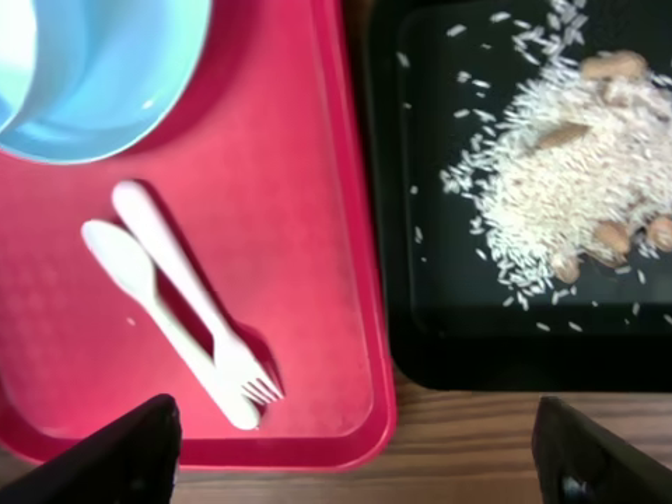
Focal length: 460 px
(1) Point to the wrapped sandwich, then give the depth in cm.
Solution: I can't find the wrapped sandwich in this picture.
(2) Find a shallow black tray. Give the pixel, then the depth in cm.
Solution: (472, 325), 24.9 centimeters
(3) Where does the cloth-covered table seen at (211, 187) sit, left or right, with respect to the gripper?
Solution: This image doesn't seem to have a cloth-covered table in it.
